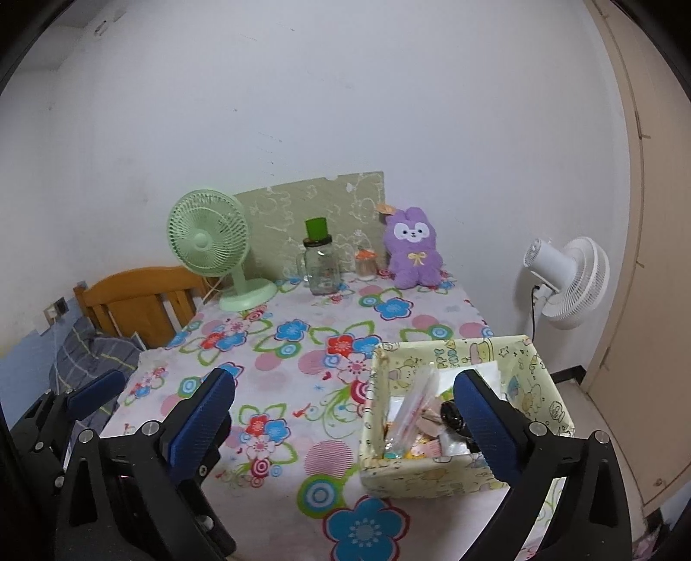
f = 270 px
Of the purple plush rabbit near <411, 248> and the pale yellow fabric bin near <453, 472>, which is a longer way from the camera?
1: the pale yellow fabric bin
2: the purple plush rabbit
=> 2: the purple plush rabbit
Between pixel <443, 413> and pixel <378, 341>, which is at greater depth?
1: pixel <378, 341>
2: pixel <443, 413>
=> 1: pixel <378, 341>
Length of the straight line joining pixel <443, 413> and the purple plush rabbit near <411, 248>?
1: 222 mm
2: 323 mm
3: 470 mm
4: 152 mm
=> 3: 470 mm
